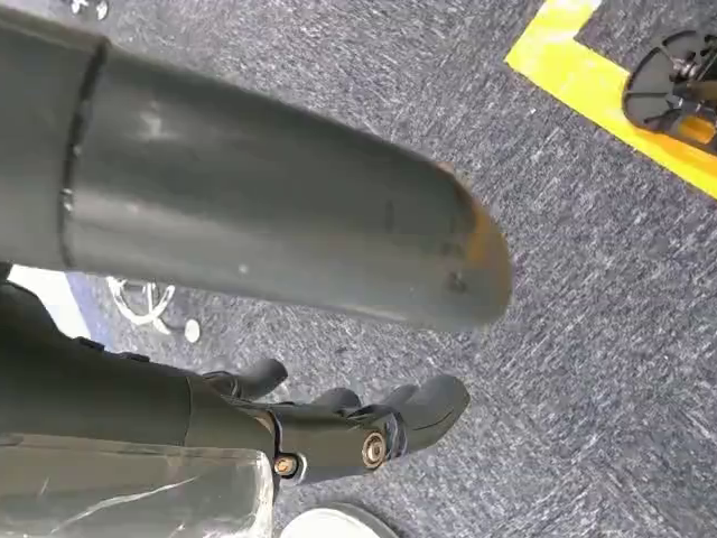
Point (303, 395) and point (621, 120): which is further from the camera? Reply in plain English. For point (303, 395) versus point (621, 120), the deeper object is point (303, 395).
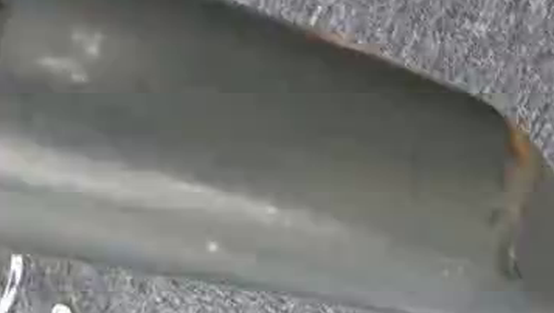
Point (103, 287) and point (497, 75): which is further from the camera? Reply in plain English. For point (103, 287) versus point (497, 75), the deeper object is point (103, 287).
